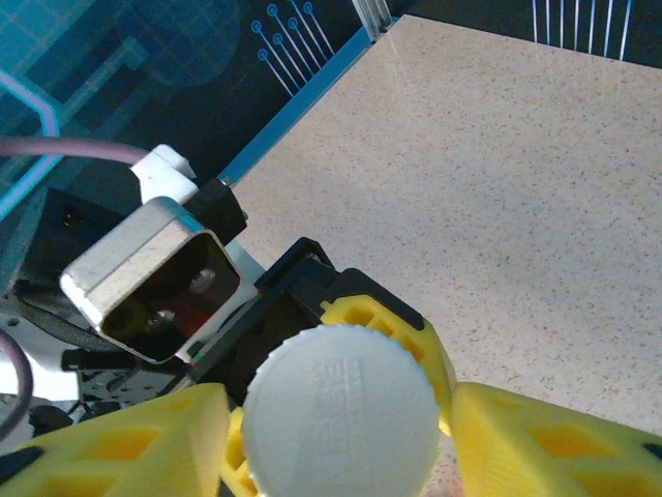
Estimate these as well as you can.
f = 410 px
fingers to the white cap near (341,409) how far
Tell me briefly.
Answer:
The distance separating the white cap near (341,409) from the fingertips is 1.1 centimetres.
